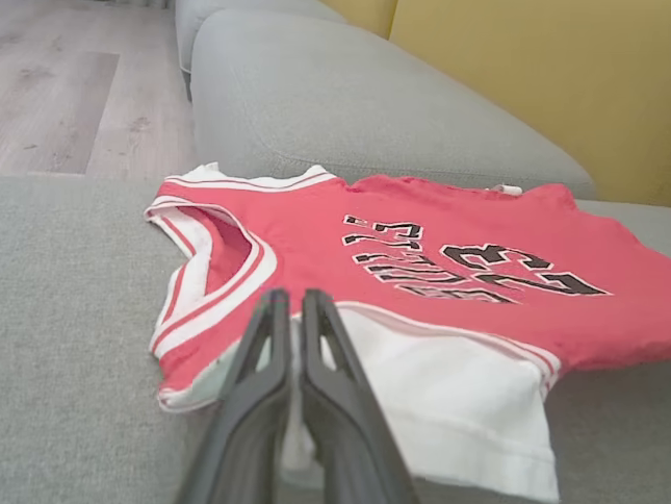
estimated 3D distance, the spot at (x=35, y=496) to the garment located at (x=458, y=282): 25.3 cm
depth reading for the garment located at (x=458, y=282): 32.9 cm
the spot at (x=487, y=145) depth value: 78.0 cm
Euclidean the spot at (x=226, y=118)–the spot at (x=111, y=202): 46.8 cm
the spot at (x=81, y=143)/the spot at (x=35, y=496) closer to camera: the spot at (x=35, y=496)
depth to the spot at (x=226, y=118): 81.7 cm
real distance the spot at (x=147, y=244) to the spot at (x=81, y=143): 117.5 cm
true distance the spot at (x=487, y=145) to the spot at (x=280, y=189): 45.0 cm
